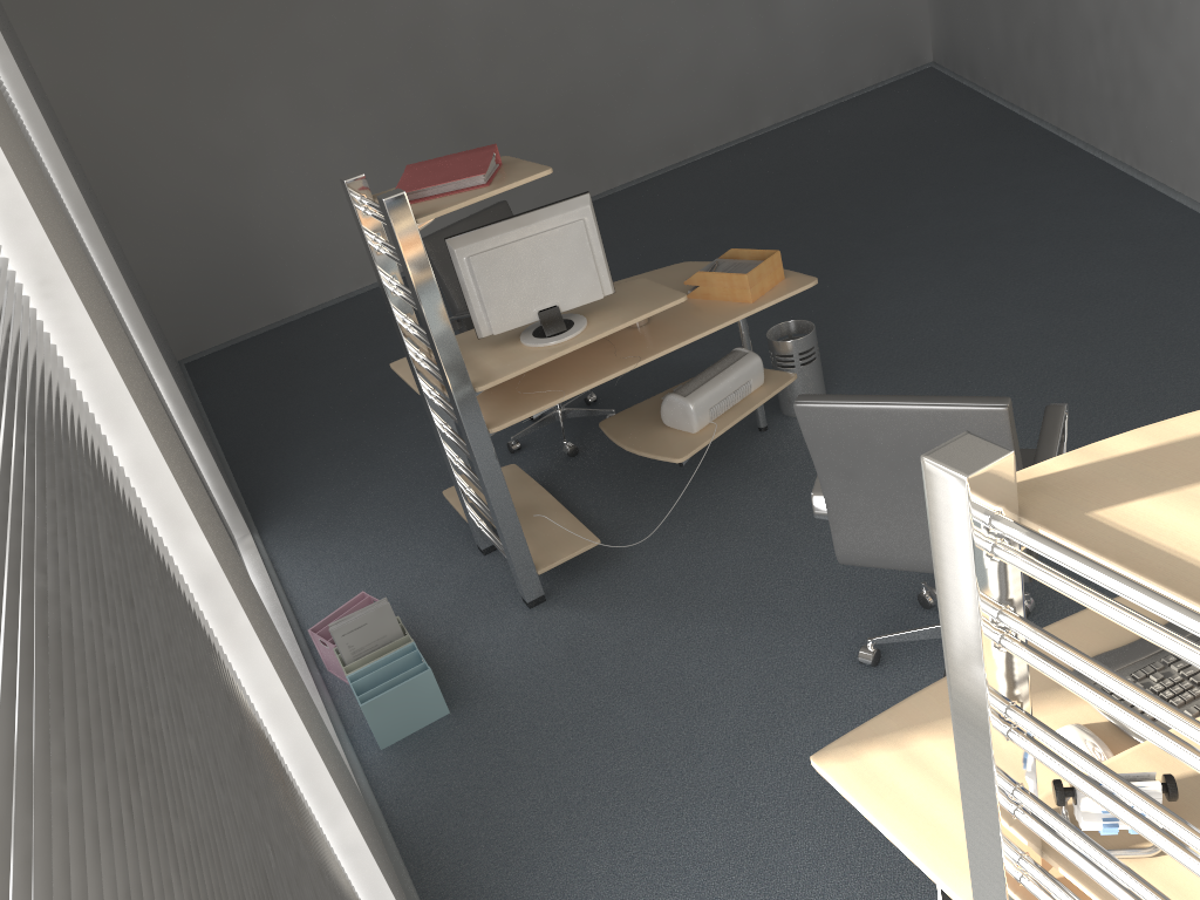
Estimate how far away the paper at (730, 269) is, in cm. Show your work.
Edge pixels: (691, 276), (762, 279)
Actual size: about 27.2 cm
Size in pixels = sqrt((762 - 691)^2 + (279 - 276)^2) = 71 px
Focal length: about 1040 px
Depth = focal length * actual size / size in pixels = 1040 * 27.2 / 71 = 398.4 cm
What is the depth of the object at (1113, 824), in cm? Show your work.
Edge pixels: (1054, 795), (1178, 795)
Actual size: about 17.2 cm
Size in pixels = 1178 - 1054 = 124 px
Depth = focal length * actual size / size in pixels = 1040 * 17.2 / 124 = 144.3 cm
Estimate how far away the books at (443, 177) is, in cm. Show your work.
Edge pixels: (397, 187), (500, 162)
Actual size: about 34.6 cm
Size in pixels = sqrt((500 - 397)^2 + (187 - 162)^2) = 106 px
Depth = focal length * actual size / size in pixels = 1040 * 34.6 / 106 = 339.5 cm
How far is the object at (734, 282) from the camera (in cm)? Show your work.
Edge pixels: (686, 279), (783, 279)
Actual size: about 37.3 cm
Size in pixels = 783 - 686 = 97 px
Depth = focal length * actual size / size in pixels = 1040 * 37.3 / 97 = 399.9 cm
